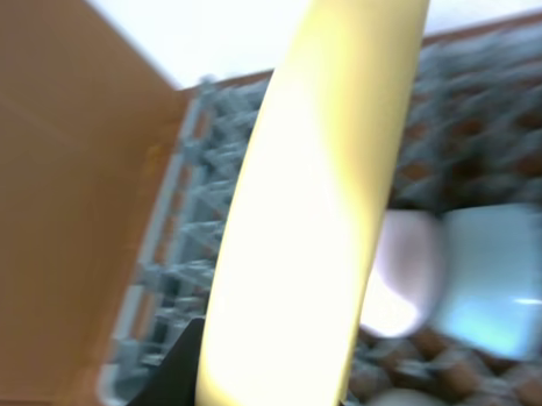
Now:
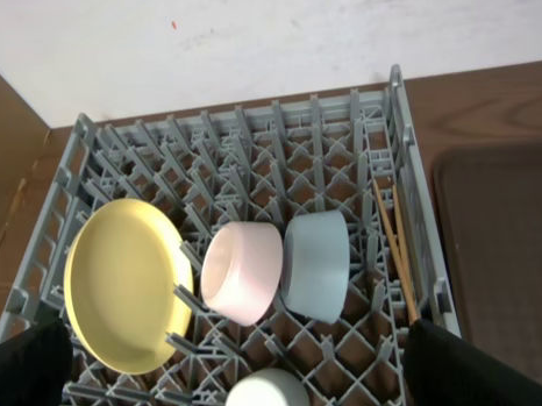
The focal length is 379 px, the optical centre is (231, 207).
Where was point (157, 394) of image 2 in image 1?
hidden
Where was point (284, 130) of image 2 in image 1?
[447, 81]
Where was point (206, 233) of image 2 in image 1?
hidden
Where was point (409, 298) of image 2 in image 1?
out of view
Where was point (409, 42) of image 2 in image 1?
out of view
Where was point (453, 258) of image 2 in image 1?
out of view
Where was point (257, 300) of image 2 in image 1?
[401, 315]
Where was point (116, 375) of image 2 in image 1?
hidden
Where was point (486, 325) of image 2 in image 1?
out of view
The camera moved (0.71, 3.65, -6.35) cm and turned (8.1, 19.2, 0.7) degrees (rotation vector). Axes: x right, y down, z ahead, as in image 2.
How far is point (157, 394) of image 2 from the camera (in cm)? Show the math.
Same point in image 1: hidden, so can't triangulate
Estimated depth ≈ 42.9 cm
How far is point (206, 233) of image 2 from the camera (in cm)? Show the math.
Same point in image 1: hidden, so can't triangulate
Estimated depth ≈ 52.4 cm
